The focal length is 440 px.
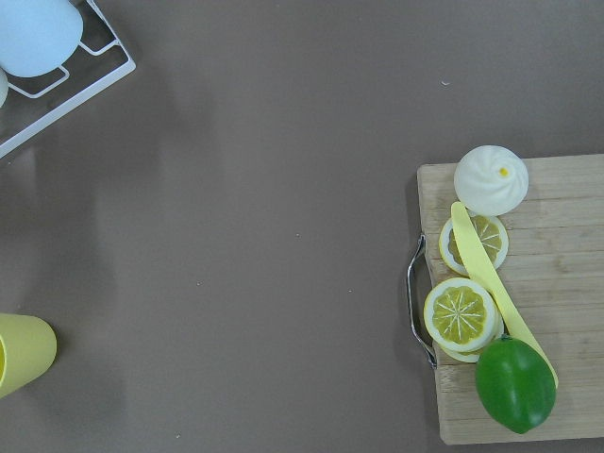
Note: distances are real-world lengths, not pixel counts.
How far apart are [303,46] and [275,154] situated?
0.111m

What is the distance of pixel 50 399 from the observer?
39.3 centimetres

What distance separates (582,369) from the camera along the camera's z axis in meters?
0.365

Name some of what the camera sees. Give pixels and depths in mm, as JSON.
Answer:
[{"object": "bun", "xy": [491, 178], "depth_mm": 351}]

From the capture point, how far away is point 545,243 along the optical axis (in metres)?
0.380

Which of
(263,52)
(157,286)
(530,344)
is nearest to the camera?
(530,344)

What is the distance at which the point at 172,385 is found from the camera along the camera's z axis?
1.281 ft

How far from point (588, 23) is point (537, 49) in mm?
57

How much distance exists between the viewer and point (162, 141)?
1.383 ft

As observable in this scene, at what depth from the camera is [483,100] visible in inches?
16.27

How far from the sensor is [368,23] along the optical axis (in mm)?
429

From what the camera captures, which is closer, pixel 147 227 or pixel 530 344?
pixel 530 344

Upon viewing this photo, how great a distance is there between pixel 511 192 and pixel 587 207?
90 mm

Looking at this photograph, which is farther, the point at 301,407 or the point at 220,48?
the point at 220,48

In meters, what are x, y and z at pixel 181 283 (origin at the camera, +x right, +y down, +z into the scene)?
(-0.111, 0.050, 0.402)

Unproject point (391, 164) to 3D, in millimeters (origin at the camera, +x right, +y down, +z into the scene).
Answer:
(83, -60, 409)

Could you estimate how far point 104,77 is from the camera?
423 millimetres

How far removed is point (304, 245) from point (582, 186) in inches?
9.90
